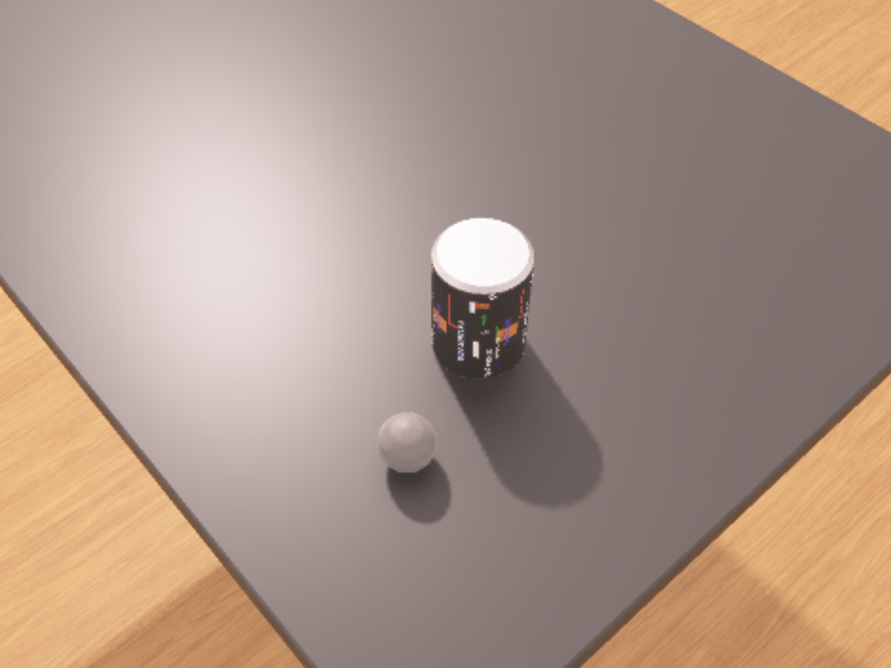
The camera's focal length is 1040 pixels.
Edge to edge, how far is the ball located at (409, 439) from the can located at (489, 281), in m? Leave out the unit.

0.060

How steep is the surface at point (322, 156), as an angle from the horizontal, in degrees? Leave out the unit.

0

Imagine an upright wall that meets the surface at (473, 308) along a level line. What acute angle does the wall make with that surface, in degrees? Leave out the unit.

0

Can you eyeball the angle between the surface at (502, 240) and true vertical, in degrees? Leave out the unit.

90

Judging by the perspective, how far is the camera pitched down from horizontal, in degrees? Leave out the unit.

52

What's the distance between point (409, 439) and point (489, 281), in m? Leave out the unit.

0.123

